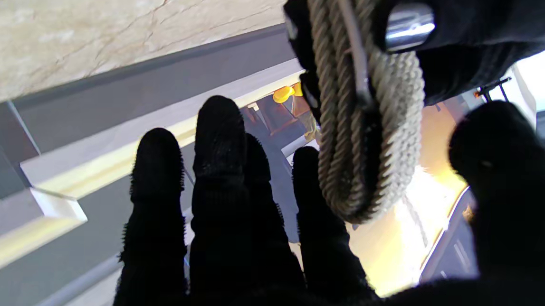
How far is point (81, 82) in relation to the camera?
0.361 metres

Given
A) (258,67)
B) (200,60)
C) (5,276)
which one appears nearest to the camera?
(5,276)

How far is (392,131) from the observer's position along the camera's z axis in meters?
0.096

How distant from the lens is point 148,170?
0.331 feet

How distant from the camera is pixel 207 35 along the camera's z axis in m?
0.444

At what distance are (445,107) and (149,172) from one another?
1028mm

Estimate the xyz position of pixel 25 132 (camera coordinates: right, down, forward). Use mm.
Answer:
(-313, -27, 317)

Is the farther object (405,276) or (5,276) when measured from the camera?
(405,276)

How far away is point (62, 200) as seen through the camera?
316 mm

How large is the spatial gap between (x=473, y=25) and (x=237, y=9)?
1.305 feet

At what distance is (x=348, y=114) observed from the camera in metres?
0.101

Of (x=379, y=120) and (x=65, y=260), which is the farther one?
(x=65, y=260)

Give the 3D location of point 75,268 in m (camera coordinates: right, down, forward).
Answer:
(-0.236, 0.139, 0.305)

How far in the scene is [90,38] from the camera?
28.6cm

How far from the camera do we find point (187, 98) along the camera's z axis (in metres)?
0.432

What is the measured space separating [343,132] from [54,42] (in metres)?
0.322

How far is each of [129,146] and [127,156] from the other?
0.049 feet

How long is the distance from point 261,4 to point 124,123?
0.297 metres

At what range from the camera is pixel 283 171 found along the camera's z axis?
1.551 ft

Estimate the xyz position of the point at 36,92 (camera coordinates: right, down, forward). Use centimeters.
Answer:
(-31.4, -8.0, 33.2)

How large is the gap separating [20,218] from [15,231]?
15 mm

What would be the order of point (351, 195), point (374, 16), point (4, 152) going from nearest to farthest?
point (374, 16), point (351, 195), point (4, 152)

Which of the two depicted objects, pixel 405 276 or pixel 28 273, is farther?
pixel 405 276
